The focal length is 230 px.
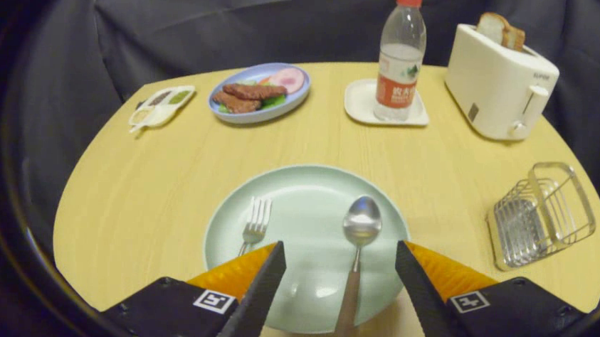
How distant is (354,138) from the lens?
13.04 inches

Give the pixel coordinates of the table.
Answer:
[131, 199]

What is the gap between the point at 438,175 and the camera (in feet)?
0.847

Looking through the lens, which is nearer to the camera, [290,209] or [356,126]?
[290,209]

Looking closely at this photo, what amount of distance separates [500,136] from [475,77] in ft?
0.399

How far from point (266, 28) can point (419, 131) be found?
52.5 cm

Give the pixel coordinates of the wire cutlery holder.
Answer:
(540,215)

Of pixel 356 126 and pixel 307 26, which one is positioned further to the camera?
pixel 307 26

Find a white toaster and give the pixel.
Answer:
[497, 89]

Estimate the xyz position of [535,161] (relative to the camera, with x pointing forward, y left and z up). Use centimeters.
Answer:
(22.2, -37.6, 0.0)

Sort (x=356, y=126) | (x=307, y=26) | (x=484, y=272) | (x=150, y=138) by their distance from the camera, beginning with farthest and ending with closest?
(x=307, y=26), (x=150, y=138), (x=356, y=126), (x=484, y=272)

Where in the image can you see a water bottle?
(399, 61)

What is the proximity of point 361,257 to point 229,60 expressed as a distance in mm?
695

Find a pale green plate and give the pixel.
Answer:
(309, 185)

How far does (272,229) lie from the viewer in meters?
0.246

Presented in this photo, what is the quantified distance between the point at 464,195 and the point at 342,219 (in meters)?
0.157

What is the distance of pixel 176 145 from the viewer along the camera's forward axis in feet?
1.258

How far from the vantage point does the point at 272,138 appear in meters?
0.357

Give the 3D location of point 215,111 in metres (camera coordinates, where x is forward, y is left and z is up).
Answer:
(0.377, 0.155, 0.111)

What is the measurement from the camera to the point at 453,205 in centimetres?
22.6

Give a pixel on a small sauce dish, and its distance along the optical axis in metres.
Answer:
(161, 105), 0.455 metres

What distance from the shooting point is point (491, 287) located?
0.187 feet

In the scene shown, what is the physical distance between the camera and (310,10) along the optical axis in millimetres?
468
